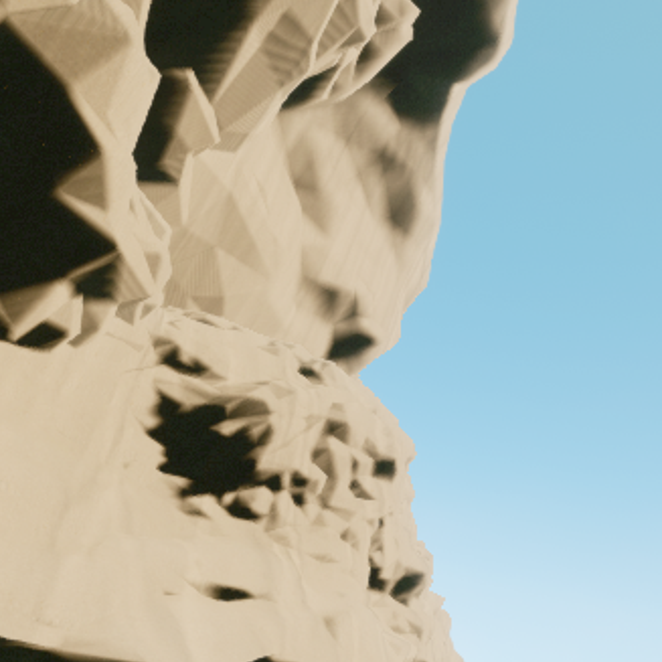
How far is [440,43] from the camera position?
26.0 m

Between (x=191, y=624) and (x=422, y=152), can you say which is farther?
(x=422, y=152)

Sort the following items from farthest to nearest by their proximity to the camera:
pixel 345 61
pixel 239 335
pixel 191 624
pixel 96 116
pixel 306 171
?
1. pixel 306 171
2. pixel 345 61
3. pixel 239 335
4. pixel 96 116
5. pixel 191 624

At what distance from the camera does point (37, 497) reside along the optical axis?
24.2ft

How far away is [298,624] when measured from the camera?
7916mm

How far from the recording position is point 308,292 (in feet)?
80.2

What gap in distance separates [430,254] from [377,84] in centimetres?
938

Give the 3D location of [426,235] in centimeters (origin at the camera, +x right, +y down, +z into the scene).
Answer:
(442, -412, 3063)

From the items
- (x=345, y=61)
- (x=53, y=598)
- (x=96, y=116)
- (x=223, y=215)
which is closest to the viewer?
(x=53, y=598)

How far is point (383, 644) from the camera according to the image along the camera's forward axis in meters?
9.59

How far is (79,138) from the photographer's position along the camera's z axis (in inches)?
404

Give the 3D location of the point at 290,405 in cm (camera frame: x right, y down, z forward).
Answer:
(-83, 164, 1346)

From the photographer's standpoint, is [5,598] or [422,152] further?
[422,152]

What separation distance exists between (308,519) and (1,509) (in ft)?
22.1

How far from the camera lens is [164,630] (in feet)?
19.3

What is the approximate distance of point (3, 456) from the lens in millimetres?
7620

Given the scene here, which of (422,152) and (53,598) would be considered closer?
(53,598)

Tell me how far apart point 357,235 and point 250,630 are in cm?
2042

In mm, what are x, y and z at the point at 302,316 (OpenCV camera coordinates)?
(-1013, -347, 24432)

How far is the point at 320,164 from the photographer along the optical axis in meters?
24.4

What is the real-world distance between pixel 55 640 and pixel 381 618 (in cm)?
811

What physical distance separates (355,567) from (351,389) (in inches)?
242

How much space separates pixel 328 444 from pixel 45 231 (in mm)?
6481
